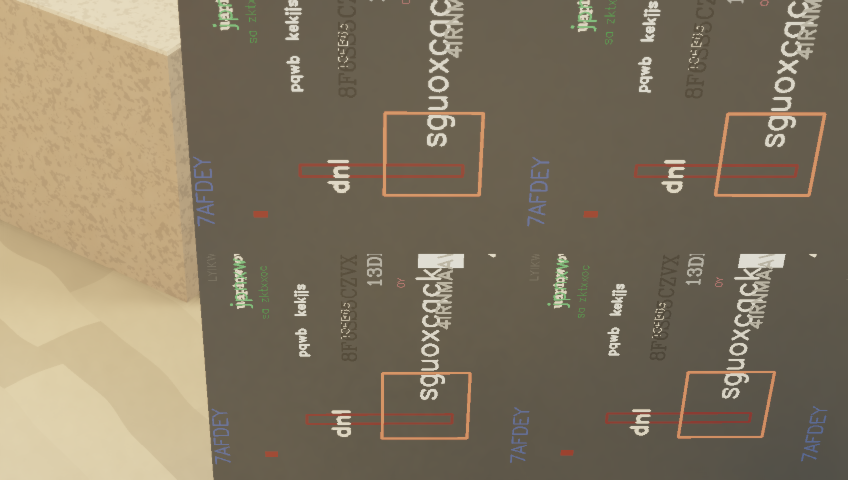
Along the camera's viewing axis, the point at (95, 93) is 48.1 cm out.
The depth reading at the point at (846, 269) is 32.8 cm.
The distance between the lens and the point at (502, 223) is 31.9 cm.
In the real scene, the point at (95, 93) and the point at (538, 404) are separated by 19.4 cm, point to point.
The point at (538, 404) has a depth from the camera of 34.7 cm.
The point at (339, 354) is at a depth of 33.7 cm.
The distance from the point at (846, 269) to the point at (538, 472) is 7.9 cm.
